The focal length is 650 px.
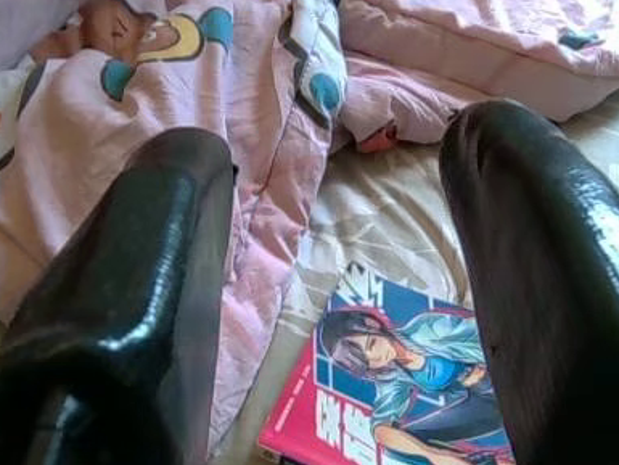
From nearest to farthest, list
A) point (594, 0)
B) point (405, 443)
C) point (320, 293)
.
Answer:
point (405, 443) → point (320, 293) → point (594, 0)

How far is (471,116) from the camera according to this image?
9.2cm

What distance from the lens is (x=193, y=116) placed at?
45.4 centimetres

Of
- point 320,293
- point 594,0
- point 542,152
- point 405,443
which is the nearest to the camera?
point 542,152

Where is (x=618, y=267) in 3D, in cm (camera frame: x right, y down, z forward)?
(3.1, 0.4, 6.4)

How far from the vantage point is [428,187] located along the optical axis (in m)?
0.528

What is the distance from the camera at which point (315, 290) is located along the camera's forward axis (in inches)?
18.11

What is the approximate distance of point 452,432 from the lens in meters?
0.381

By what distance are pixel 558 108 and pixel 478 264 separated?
53.6cm

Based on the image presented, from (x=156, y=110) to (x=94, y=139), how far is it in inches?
1.79

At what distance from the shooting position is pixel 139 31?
629 mm

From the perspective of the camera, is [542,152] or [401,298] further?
[401,298]

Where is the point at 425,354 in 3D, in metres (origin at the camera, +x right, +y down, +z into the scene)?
(0.076, 0.080, 0.416)

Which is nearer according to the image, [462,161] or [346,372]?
[462,161]

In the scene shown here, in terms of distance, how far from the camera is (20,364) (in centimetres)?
6.4

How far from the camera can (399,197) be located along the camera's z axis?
0.520m

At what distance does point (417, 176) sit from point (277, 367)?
0.689 ft

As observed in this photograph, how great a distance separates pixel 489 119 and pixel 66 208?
383 millimetres

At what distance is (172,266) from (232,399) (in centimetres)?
34.4

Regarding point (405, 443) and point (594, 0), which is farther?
point (594, 0)

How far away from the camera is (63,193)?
0.429m

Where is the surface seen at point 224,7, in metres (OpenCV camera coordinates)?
(-0.067, -0.178, 0.516)

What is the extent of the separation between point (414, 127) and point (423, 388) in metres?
0.232
